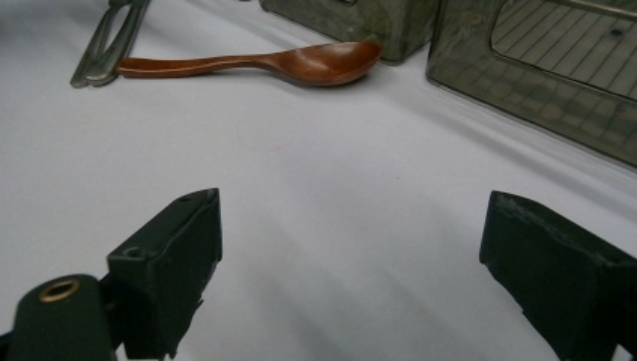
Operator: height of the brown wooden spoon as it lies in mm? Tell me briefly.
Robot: It stands 19 millimetres high.
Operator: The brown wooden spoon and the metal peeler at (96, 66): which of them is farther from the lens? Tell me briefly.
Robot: The metal peeler is more distant.
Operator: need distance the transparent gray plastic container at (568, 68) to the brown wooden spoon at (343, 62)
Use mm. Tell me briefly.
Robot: 142 millimetres
